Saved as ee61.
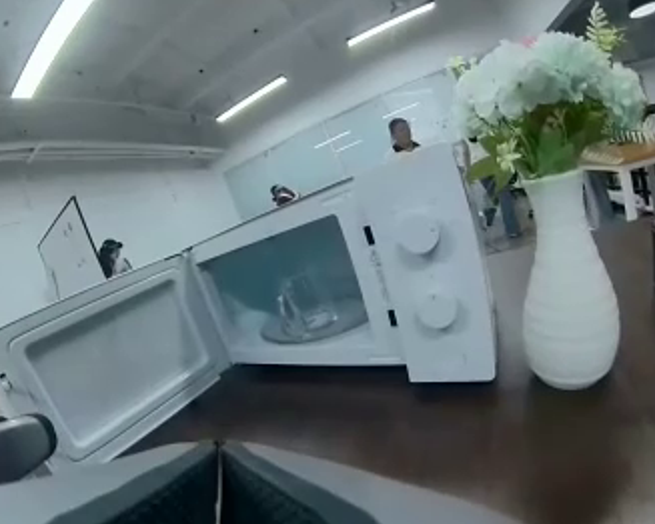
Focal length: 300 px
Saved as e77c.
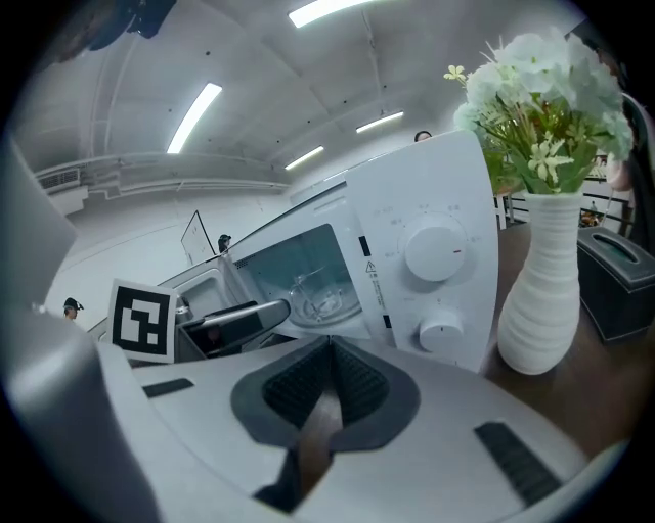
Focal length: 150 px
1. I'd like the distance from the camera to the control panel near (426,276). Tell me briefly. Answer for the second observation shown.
The camera is 93mm from the control panel near (426,276).
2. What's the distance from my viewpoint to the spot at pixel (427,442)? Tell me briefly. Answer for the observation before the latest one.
The camera is 274mm from the spot at pixel (427,442).
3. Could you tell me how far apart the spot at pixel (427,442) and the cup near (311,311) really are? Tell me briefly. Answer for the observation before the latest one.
It's about 260mm.
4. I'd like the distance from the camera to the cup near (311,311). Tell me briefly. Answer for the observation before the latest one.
Estimated at 480mm.
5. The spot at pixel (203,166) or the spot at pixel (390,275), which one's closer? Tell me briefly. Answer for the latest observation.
The spot at pixel (390,275) is the nearer one.
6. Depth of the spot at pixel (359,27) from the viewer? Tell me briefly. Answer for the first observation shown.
It's roughly 4421mm from the lens.
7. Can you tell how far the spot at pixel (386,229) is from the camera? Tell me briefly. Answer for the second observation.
It's roughly 110mm from the lens.
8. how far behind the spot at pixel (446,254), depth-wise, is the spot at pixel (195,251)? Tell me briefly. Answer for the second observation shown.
1752mm more distance.
